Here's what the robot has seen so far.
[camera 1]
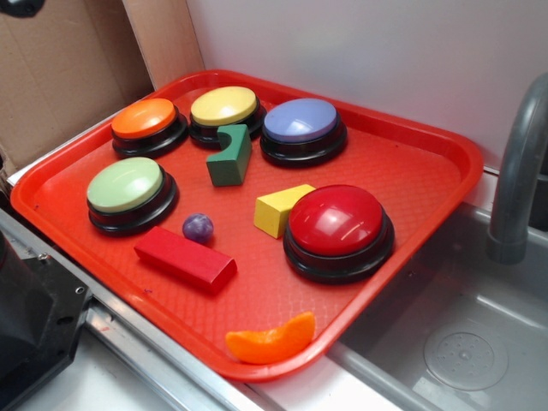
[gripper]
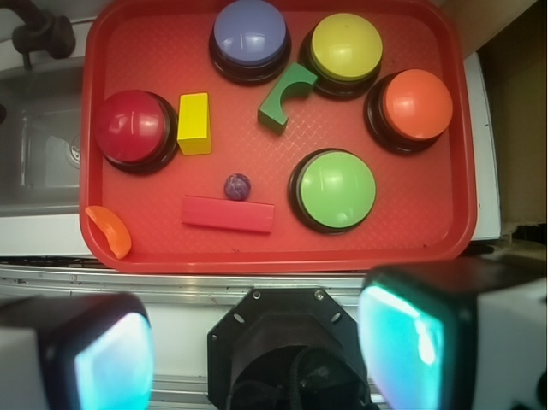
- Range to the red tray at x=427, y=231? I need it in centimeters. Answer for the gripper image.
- It's roughly 29.3 cm from the lens.
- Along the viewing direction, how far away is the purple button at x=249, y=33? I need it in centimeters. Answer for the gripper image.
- 26.6 cm, roughly.
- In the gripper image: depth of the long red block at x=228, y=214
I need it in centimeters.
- Around 27.8 cm.
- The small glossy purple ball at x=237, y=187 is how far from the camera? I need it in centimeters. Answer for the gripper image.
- Roughly 26.9 cm.
